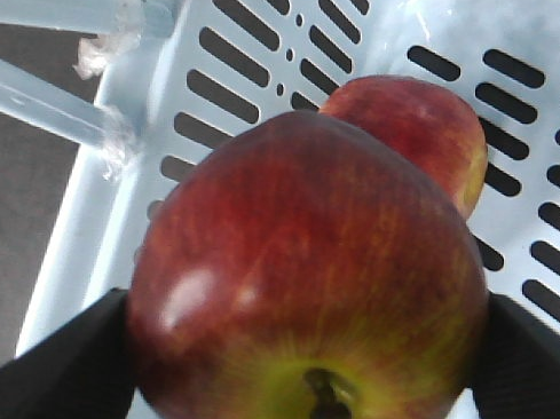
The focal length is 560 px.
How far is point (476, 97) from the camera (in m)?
0.288
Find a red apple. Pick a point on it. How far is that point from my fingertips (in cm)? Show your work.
Where the fingertips would meet: pixel (309, 331), depth ≈ 12.0 cm
Red apple: pixel (307, 295), depth ≈ 8.8 cm
Ahead = object depth - fingertip depth = 8.8 - 12.0 = -3.2 cm
Right of the fingertips ≈ 0.0 cm
Down from the fingertips ≈ -1.3 cm
Distance = sqrt(ahead^2 + right^2 + down^2) = sqrt((-3.2)^2 + 0.0^2 + (-1.3)^2) = 3.5 cm
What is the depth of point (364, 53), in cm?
29.8
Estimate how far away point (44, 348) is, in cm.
8.9
